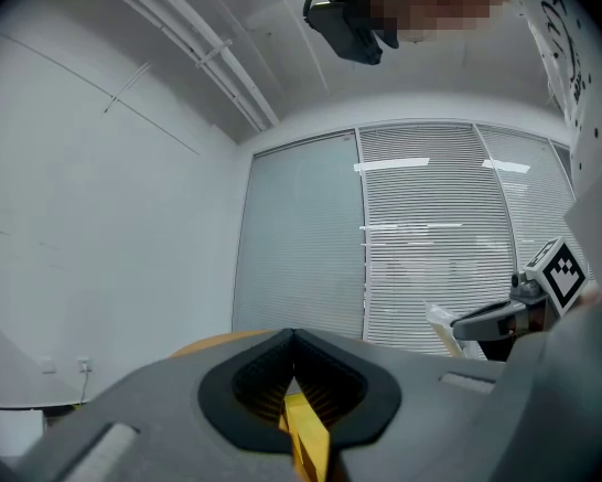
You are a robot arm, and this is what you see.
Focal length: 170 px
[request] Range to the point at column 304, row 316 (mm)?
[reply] Maybe 1032 mm.
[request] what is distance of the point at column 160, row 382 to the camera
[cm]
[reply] Roughly 5 cm from the viewpoint.
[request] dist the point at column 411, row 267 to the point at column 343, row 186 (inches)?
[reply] About 27 in, straight-line.
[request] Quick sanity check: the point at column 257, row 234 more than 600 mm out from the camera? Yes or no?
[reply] Yes.
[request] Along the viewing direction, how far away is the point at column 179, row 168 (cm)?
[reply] Looks like 118 cm.
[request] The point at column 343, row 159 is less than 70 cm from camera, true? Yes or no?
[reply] No.
